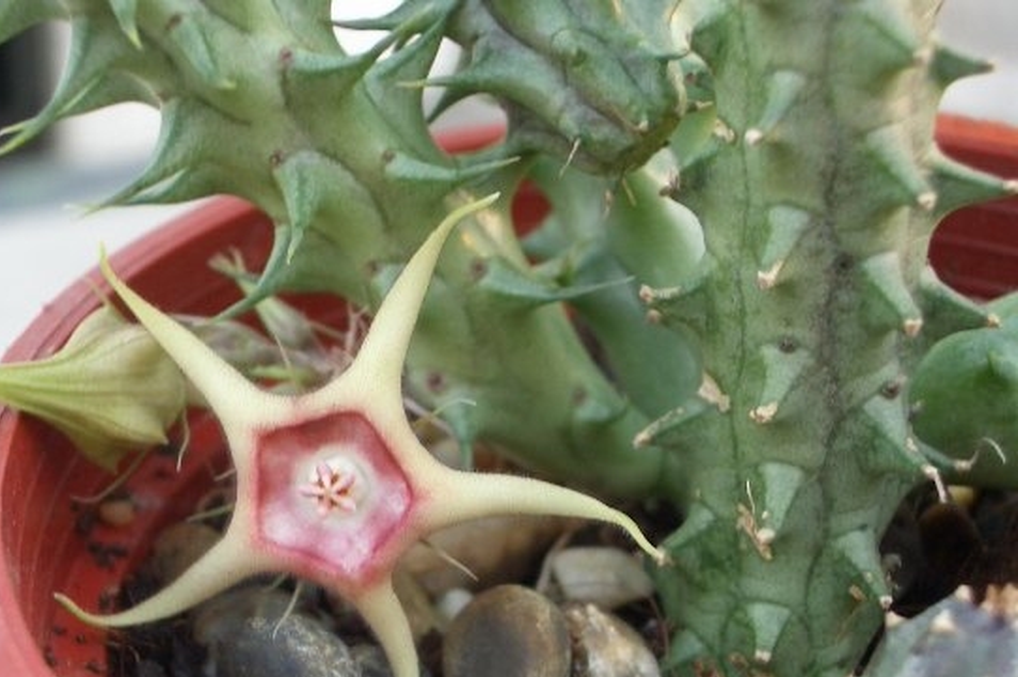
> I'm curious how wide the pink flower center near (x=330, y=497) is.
1.3cm.
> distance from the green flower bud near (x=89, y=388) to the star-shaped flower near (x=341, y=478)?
3.0cm.
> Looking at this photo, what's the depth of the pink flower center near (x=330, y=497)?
18.2cm.
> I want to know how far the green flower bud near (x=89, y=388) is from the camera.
20.1cm.
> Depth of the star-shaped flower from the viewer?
18.2cm.
